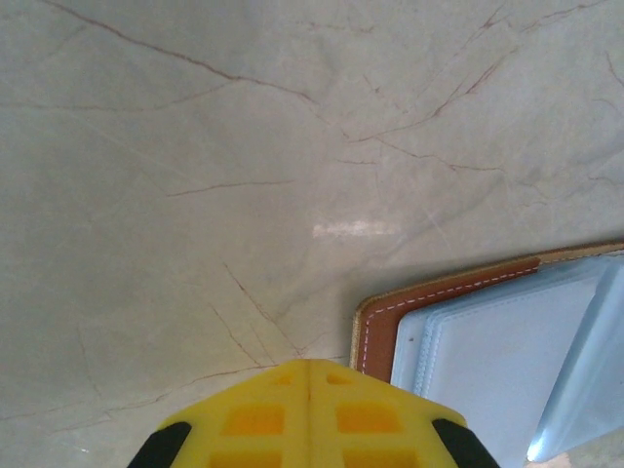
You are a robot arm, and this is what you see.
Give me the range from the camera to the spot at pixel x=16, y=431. 9 centimetres
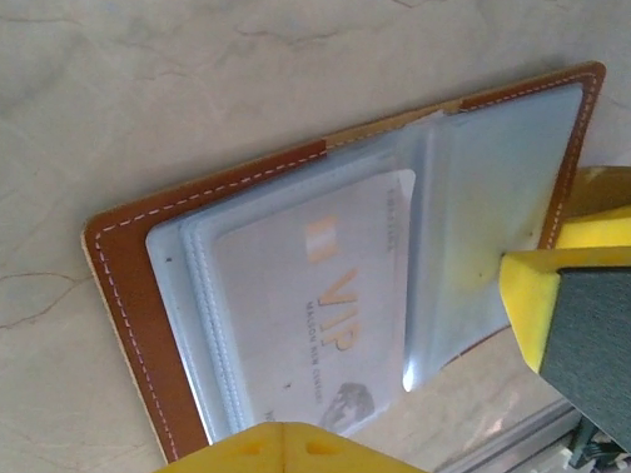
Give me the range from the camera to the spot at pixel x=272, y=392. 13 centimetres
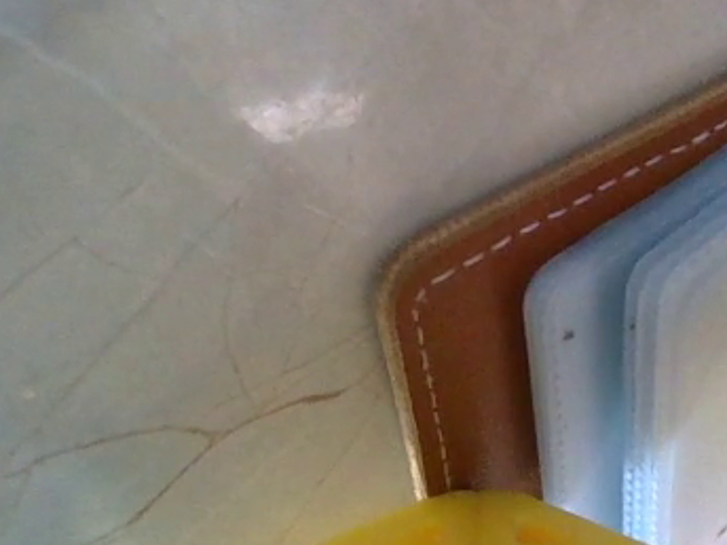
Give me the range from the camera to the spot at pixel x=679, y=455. 10 centimetres
